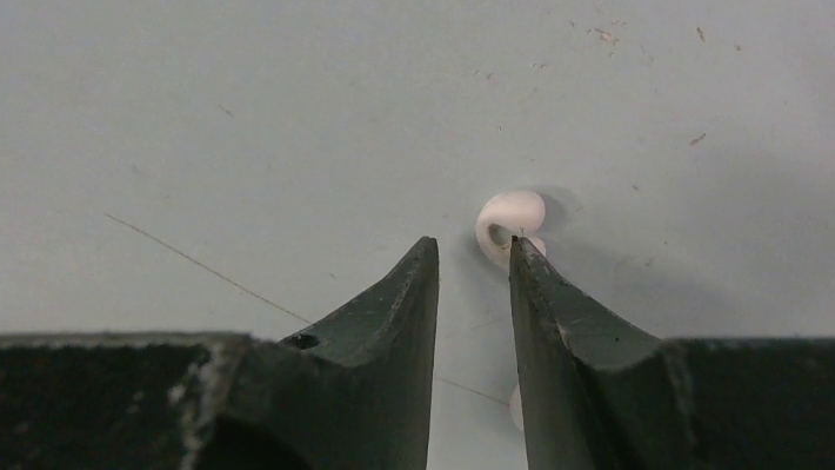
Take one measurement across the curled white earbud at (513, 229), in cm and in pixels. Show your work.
Physical span ≈ 2.1 cm
Opposite edges: (475, 229), (536, 229)
Span in the image = 536 - 475 = 61 px
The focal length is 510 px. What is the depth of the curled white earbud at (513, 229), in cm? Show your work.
Depth = focal length · physical span / span in the image = 510 · 2.1 / 61 = 17.6 cm
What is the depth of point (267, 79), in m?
0.141
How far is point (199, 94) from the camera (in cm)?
13.6
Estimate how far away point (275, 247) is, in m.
0.150
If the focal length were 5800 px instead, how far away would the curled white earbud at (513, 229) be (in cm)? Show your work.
Depth = focal length · physical span / span in the image = 5800 · 2.1 / 61 = 199.7 cm
